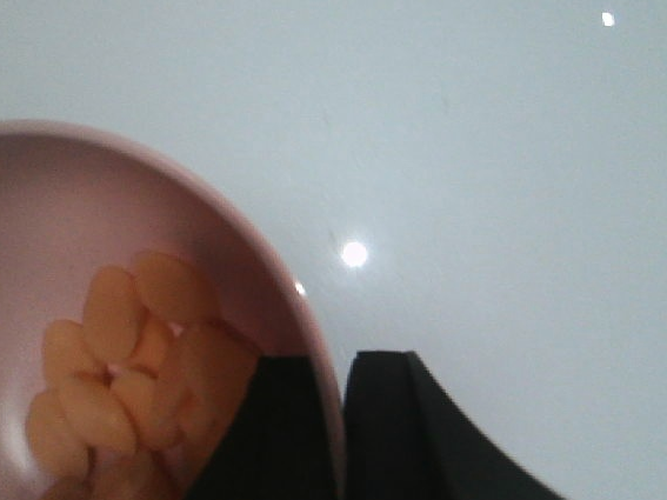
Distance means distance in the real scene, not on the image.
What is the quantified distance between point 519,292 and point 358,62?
21.6 cm

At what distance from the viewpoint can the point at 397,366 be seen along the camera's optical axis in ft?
0.348

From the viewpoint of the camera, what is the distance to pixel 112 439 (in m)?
0.145

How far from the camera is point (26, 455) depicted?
0.493 feet

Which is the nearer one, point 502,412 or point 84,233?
point 84,233

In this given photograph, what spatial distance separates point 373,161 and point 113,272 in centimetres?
27.4

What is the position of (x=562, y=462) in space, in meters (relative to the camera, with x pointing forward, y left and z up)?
(0.297, -0.115, -0.107)

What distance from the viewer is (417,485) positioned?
80 millimetres

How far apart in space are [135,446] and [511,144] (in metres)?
0.327

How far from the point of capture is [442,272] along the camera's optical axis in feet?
1.160

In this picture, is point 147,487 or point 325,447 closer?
point 325,447

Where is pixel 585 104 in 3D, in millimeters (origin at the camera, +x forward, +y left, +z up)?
(409, -176, 102)

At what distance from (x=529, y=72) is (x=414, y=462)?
0.402 m

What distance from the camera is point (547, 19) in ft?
1.484

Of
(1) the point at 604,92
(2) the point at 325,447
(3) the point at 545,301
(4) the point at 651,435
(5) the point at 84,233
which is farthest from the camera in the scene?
(1) the point at 604,92

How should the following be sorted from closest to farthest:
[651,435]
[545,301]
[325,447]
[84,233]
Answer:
[325,447], [84,233], [651,435], [545,301]

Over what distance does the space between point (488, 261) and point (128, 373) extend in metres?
0.256

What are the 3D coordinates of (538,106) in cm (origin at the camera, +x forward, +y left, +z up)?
(41.2, -14.4, 10.1)

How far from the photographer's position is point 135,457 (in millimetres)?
146

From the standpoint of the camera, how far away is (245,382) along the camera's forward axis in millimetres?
138

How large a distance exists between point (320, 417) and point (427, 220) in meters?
0.292

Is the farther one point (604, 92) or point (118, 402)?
point (604, 92)

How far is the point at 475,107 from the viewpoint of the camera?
1.362 ft
